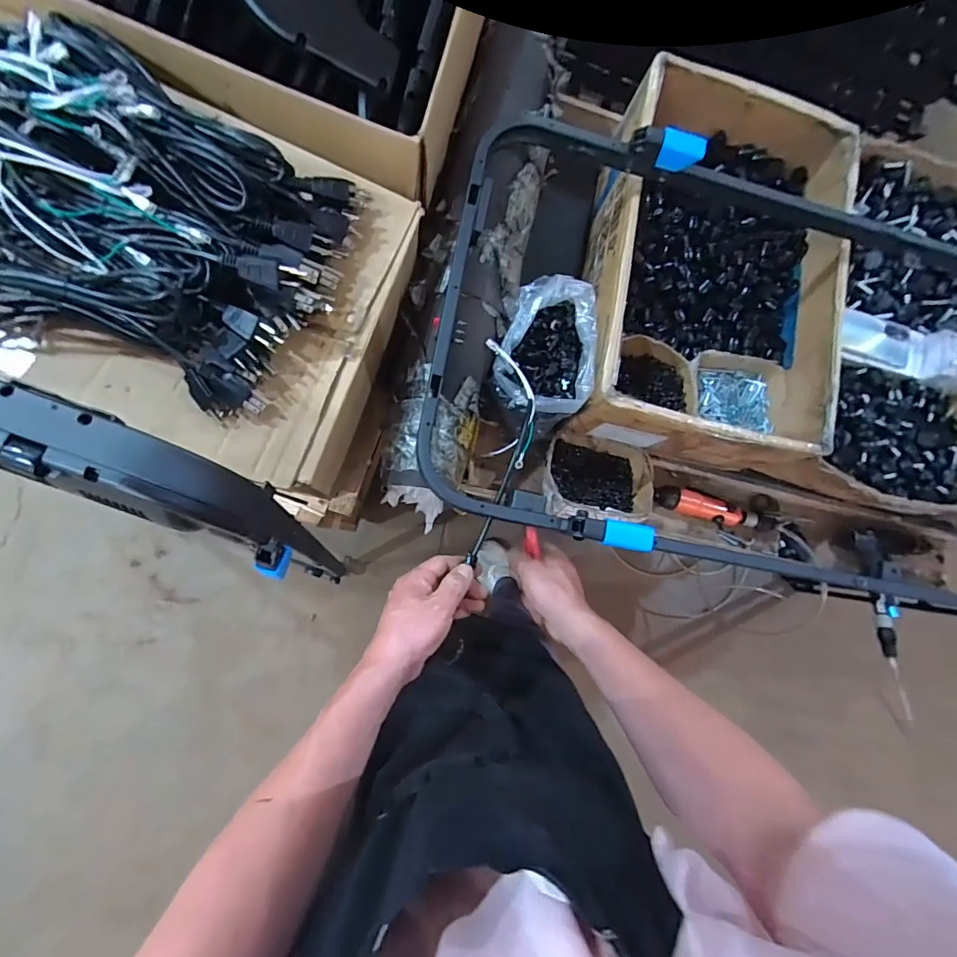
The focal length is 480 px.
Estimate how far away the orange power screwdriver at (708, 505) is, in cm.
83.6
